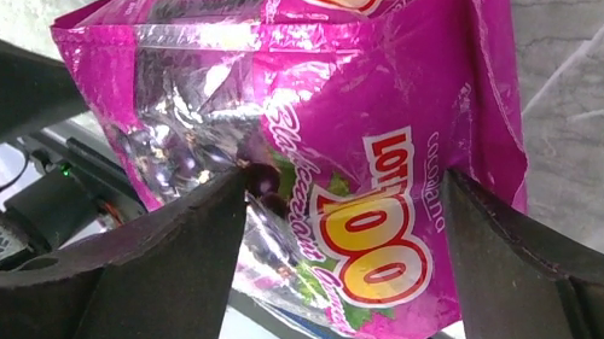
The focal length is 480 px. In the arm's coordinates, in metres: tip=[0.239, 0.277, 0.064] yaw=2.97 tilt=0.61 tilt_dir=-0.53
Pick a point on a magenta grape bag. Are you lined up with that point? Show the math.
Magenta grape bag: pixel (341, 72)
Spot straight below the gripper: (342, 180)
Error right in the picture ≈ 0.009 m
Error up in the picture ≈ 0.048 m
Picture right, in the arm's axes = (cos(yaw), sin(yaw)) = (cos(2.97), sin(2.97)) = (-0.985, 0.171)
Picture up, in the arm's axes = (-sin(yaw), cos(yaw)) = (-0.171, -0.985)
Move = error right × picture right + error up × picture up = 0.009 × (-0.985, 0.171) + 0.048 × (-0.171, -0.985) = (-0.017, -0.046) m
Goal = tip + move = (0.239, 0.277) + (-0.017, -0.046) = (0.222, 0.231) m
Distance to move = √((-0.017)² + (-0.046)²) = 0.049 m
Lined up (within 0.02 m)? 0.049 ≥ 0.02, so no
